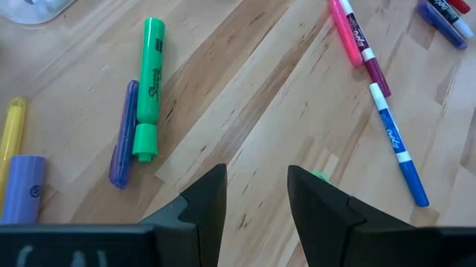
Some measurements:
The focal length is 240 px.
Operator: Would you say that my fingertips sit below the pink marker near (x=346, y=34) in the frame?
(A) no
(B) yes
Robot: B
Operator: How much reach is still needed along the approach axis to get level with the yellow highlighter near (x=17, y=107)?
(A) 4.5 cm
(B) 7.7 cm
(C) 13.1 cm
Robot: B
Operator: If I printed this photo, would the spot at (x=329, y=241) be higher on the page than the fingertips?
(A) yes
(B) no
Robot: B
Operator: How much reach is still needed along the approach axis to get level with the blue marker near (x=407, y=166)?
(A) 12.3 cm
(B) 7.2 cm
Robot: A
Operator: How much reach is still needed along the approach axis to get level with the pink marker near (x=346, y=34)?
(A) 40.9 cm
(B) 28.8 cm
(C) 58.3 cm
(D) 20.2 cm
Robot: D
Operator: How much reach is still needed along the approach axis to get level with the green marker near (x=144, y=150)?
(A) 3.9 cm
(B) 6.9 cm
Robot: B
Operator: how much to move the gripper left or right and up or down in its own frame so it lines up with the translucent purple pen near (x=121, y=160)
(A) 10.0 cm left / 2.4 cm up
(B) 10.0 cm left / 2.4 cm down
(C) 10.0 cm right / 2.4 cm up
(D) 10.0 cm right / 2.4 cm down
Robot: B
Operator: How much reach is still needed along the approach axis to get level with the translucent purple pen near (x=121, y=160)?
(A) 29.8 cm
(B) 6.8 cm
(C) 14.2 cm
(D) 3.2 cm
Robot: B
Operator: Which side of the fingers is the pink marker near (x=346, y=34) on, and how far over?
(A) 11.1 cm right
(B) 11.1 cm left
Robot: A
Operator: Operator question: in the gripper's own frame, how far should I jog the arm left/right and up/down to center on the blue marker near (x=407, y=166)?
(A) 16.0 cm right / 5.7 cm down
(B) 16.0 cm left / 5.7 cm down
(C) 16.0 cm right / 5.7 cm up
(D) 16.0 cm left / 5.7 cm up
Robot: A
